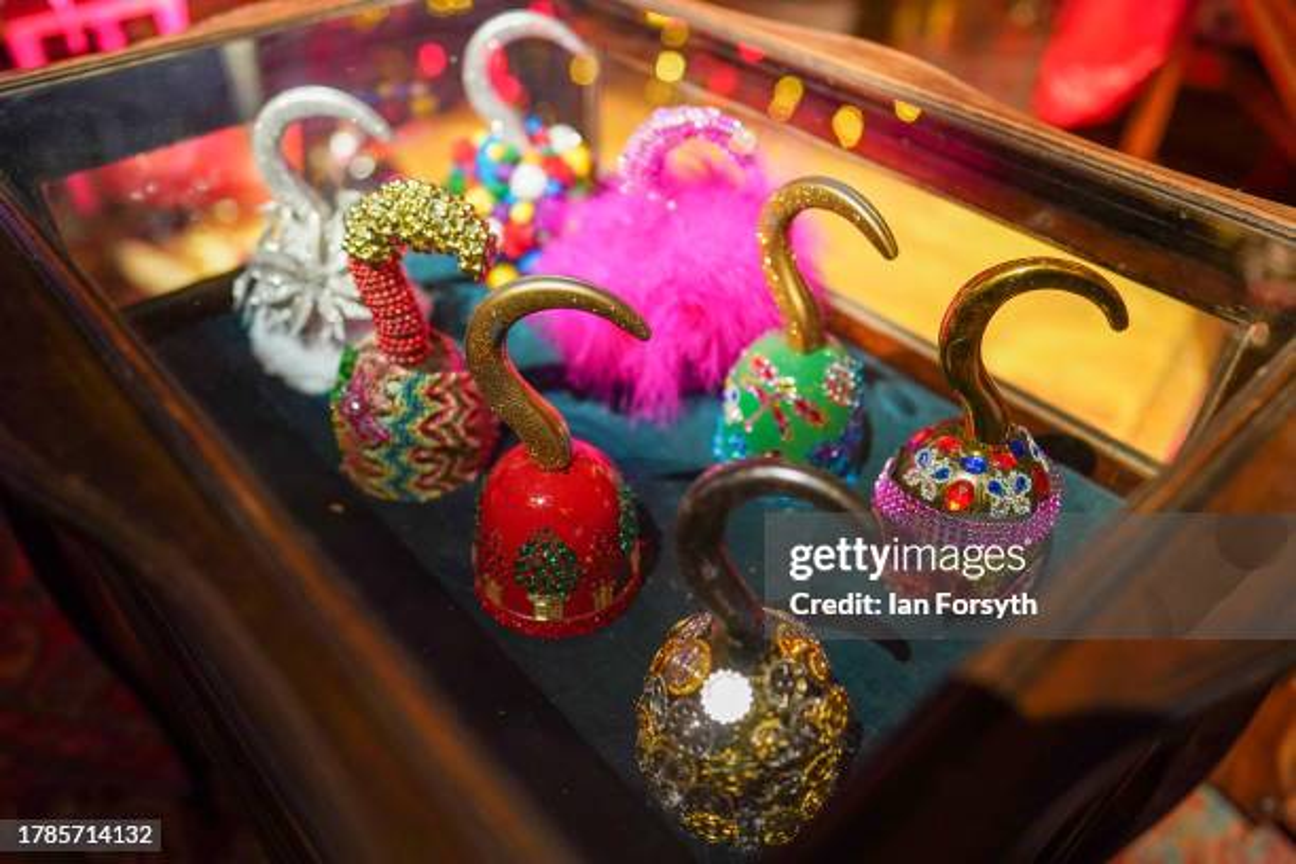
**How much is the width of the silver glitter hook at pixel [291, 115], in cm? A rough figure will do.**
8 cm

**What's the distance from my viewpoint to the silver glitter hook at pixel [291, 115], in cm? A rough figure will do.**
90 cm

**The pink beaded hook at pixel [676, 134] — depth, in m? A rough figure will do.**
0.90 m

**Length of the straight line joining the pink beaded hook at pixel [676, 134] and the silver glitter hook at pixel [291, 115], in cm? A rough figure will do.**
26 cm

